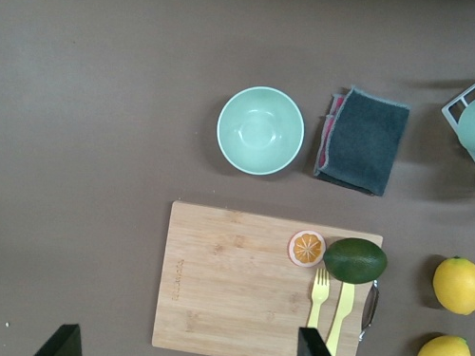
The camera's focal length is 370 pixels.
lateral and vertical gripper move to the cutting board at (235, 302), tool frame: right by 4.3 cm, down by 14.6 cm
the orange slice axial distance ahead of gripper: 39.4 cm
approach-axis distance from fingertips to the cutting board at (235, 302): 40.1 cm
